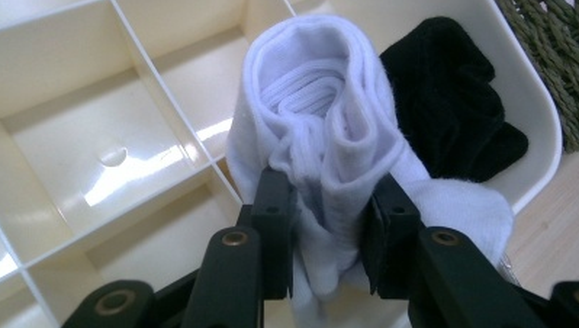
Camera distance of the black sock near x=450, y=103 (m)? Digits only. 0.117
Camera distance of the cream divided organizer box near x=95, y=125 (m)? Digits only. 0.137
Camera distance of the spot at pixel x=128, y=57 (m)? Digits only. 0.137
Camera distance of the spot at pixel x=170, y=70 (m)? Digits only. 0.151
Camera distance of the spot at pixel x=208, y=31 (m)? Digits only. 0.154
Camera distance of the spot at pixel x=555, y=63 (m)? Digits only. 0.164
